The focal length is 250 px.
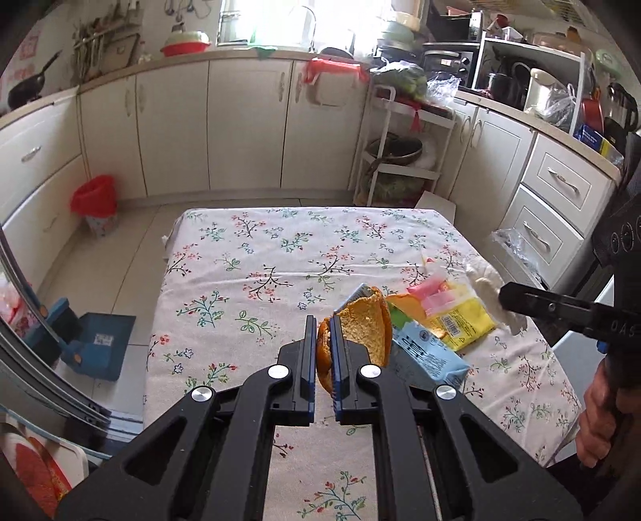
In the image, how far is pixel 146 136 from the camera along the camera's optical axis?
84.2 centimetres

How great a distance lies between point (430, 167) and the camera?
3.404 ft

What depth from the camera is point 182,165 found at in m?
1.003

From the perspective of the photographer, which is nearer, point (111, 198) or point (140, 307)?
point (140, 307)

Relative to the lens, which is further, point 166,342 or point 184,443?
point 166,342

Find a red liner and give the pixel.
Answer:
[95,196]

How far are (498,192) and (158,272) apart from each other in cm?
133.6

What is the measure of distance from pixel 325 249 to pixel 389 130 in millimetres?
922

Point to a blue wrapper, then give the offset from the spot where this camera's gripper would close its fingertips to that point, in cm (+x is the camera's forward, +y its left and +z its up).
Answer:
(431, 356), offset (4.0, -8.9, -4.1)

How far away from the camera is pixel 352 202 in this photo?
4.118ft

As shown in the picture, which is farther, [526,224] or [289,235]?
[526,224]

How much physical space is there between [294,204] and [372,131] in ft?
1.772

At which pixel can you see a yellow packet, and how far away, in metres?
[466,316], 0.265 metres

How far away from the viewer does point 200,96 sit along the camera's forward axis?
809 mm

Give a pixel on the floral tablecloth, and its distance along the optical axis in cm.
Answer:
[256,256], 30.3 cm

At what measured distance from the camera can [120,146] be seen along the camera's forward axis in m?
0.813

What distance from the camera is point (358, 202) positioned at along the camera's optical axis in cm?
119.0

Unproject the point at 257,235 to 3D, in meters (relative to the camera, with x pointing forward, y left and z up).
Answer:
(0.334, 0.084, 0.035)

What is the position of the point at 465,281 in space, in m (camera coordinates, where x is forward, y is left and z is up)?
(0.325, -0.221, -0.030)

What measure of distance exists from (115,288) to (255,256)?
30.94 inches

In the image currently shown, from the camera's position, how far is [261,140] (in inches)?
40.32
